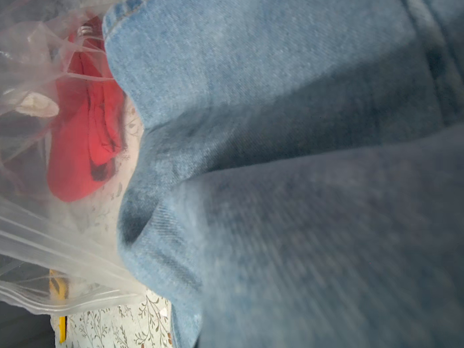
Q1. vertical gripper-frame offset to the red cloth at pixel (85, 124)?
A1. up 0.4 cm

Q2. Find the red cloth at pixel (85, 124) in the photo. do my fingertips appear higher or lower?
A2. lower

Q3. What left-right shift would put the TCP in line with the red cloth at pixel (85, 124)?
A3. left 24.8 cm

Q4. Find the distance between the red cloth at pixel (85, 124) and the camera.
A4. 32.6 cm

